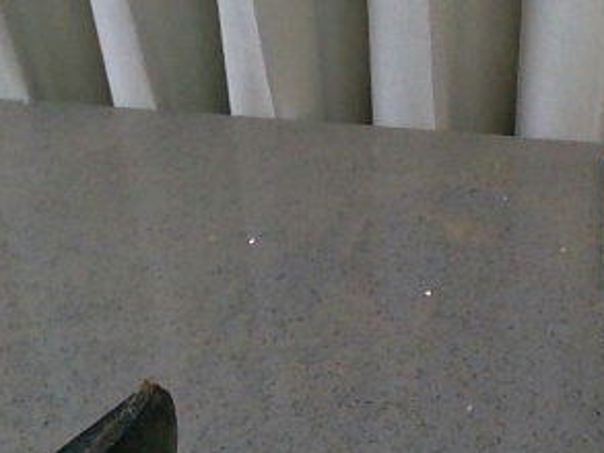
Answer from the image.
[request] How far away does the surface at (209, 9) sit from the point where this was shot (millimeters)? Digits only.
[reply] 761
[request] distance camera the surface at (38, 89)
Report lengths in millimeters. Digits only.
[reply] 857
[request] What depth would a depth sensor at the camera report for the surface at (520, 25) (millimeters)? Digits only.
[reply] 694
